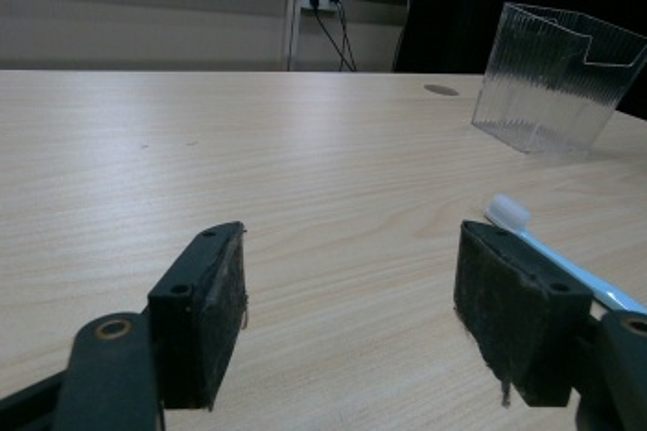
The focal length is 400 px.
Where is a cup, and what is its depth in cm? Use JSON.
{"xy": [557, 78], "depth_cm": 33.4}
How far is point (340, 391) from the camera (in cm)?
14.4
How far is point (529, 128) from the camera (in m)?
0.365
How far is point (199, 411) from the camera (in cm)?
13.0
